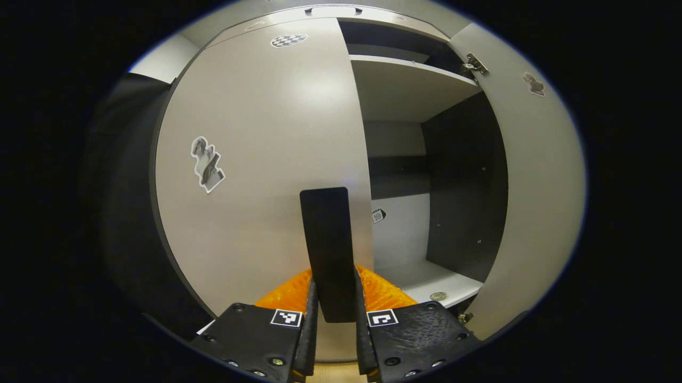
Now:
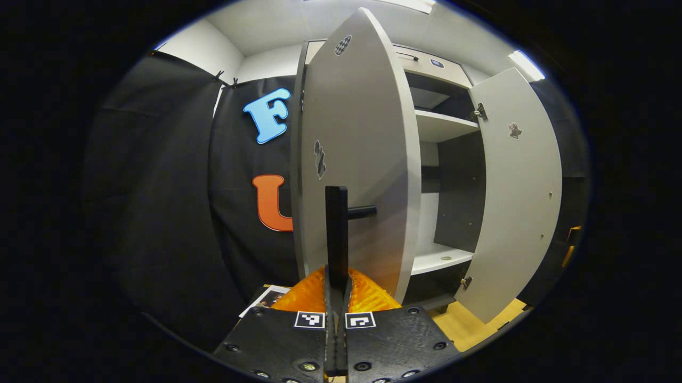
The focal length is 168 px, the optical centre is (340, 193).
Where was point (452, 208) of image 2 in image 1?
[450, 215]
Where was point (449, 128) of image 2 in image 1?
[436, 93]
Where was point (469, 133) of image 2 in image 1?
[466, 100]
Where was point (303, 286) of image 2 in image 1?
on the gripper
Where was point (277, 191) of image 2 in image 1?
hidden
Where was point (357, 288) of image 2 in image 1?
on the gripper
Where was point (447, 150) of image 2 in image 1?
[436, 130]
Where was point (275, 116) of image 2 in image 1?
hidden
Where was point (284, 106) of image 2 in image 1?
hidden
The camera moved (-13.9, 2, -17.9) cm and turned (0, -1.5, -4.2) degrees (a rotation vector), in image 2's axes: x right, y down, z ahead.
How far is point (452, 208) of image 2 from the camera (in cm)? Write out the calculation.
Same point in image 1: (450, 215)
Lens distortion: too large to triangulate
Estimated depth ~ 52.0 cm
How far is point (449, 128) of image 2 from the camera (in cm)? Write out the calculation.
Same point in image 1: (436, 93)
Lens distortion: too large to triangulate
Estimated depth ~ 39.6 cm
